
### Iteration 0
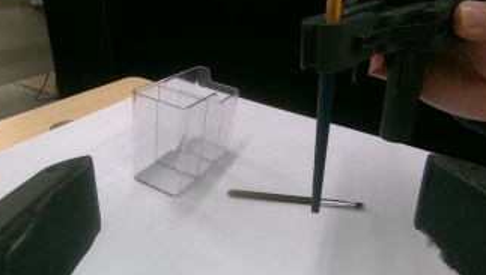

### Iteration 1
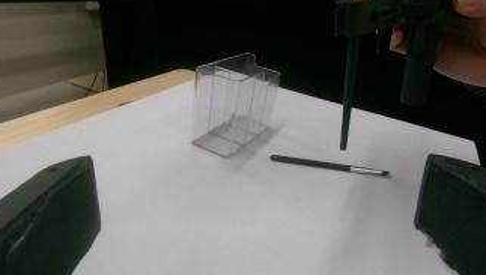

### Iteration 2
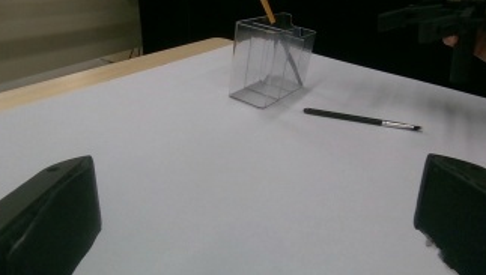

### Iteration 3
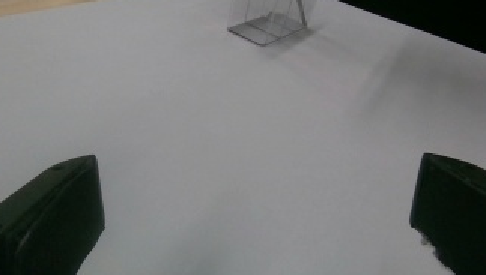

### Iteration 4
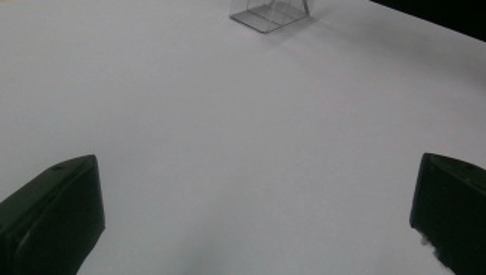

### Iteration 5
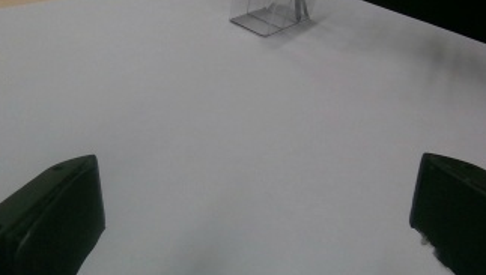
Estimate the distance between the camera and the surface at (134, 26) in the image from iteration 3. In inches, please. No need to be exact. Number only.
15
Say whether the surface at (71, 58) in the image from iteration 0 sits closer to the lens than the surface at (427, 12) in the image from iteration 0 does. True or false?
False
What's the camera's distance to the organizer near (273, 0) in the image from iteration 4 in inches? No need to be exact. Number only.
15
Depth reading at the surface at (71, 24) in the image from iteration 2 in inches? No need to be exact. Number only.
59
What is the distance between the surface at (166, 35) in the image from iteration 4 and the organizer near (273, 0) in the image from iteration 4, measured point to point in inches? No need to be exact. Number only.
5
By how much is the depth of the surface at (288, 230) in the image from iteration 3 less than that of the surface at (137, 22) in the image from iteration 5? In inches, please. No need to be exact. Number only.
7
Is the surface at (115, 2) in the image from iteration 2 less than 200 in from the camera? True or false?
True
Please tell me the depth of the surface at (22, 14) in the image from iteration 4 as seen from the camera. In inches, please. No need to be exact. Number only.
13
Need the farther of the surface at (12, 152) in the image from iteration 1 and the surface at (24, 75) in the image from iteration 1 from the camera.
surface at (24, 75) in the image from iteration 1
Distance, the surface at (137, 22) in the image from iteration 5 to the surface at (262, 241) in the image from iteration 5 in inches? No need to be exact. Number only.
12
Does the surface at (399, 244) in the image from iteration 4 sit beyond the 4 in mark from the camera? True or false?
True
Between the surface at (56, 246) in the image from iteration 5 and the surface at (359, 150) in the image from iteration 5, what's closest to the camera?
surface at (56, 246) in the image from iteration 5
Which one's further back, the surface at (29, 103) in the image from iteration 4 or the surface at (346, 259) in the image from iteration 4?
surface at (29, 103) in the image from iteration 4
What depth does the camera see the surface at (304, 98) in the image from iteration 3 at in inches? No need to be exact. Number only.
13
